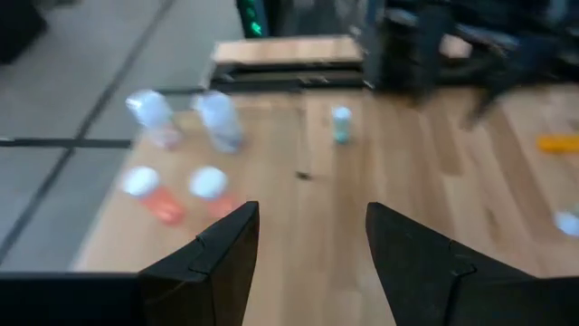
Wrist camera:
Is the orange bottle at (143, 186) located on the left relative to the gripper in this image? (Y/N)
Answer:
Y
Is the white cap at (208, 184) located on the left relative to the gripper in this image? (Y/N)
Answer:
Y
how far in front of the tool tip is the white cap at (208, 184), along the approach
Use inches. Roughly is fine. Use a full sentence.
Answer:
In the pointing direction, the distance still to close between the jaws and the white cap at (208, 184) is 5 inches.
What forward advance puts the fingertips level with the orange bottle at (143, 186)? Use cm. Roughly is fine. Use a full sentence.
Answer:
Only counting the approach direction, the orange bottle at (143, 186) is forward of the fingertip plane by 12 centimetres.
